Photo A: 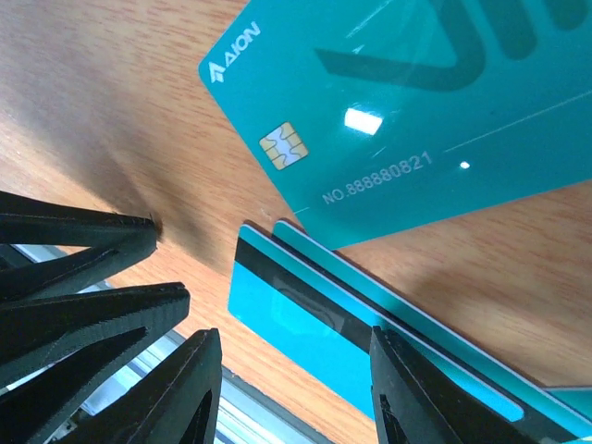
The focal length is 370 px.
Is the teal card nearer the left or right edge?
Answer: Right.
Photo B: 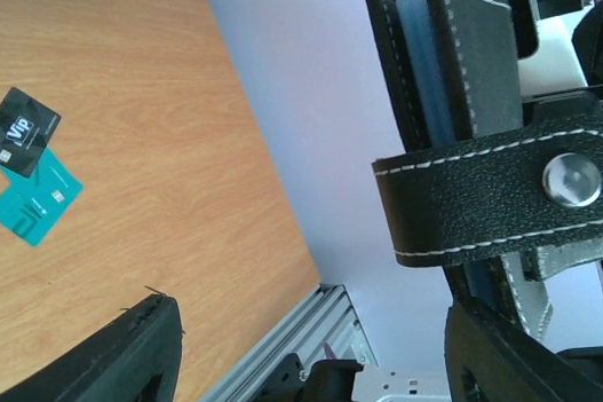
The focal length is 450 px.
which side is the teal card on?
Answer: Left.
